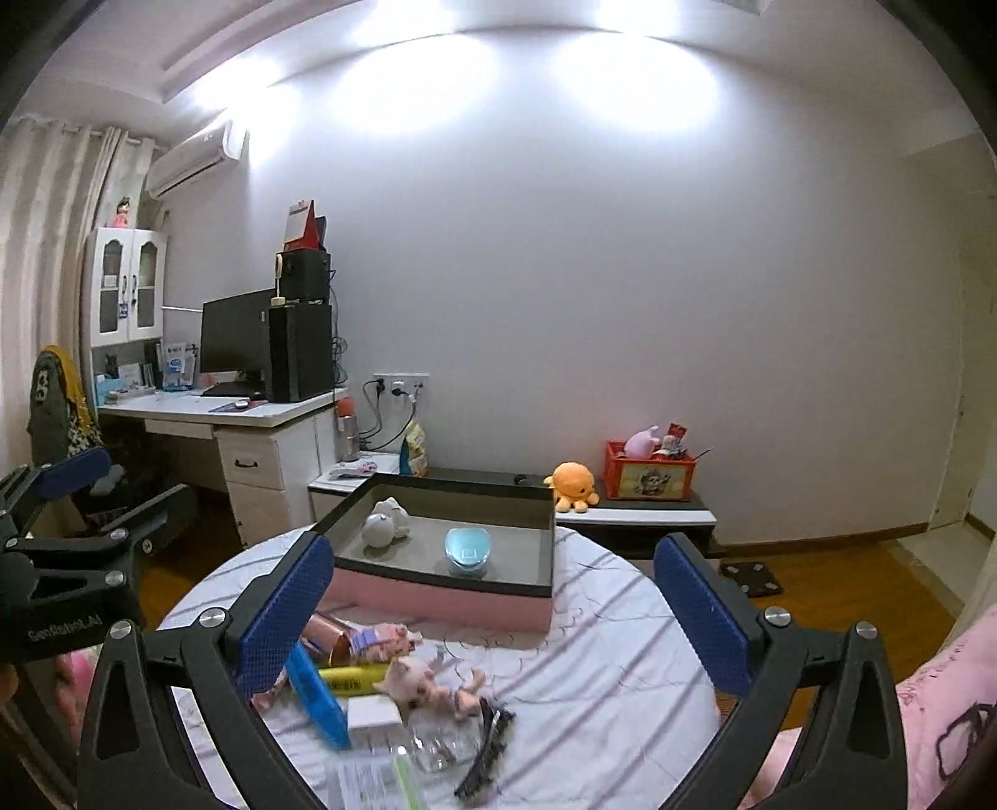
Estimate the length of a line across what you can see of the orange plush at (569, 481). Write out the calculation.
Actual size ≈ 18.0 cm
Opposite edges: (562, 463), (582, 513)
Size in the image = √((582 − 562)² + (513 − 463)²) = 54 px
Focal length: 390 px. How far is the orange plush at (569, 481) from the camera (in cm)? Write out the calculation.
Distance = focal length × actual size / size in the image = 390 × 18.0 / 54 = 130.0 cm
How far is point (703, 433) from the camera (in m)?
1.42
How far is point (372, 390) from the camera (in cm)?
155.4
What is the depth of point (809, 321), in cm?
122.6
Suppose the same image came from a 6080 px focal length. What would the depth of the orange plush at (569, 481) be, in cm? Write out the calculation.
Distance = focal length × actual size / size in the image = 6080 × 18.0 / 54 = 2026.7 cm
